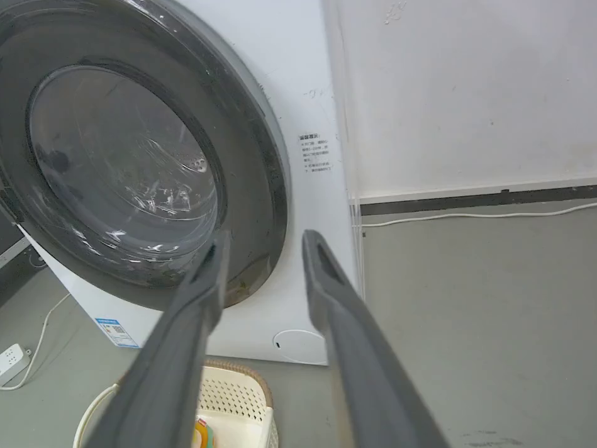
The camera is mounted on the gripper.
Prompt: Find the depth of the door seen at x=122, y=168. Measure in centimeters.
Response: 46.4 centimeters

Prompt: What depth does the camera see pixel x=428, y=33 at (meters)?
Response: 0.723 meters

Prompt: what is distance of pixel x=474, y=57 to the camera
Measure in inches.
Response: 29.2 inches

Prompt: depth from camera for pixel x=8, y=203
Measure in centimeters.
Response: 43.0 centimeters

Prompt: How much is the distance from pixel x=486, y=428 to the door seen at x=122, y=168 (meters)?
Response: 0.722 meters

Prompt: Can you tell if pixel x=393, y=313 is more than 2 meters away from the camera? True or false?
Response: False

